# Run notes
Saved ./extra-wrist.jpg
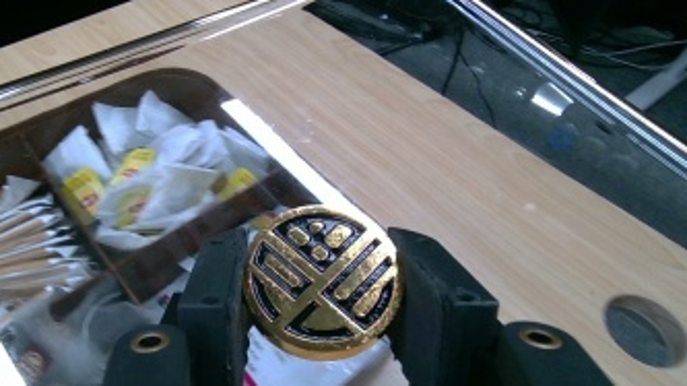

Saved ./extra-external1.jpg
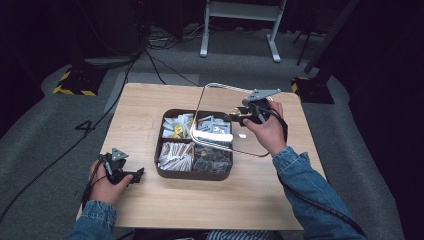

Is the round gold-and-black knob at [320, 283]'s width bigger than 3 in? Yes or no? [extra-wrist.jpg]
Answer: No.
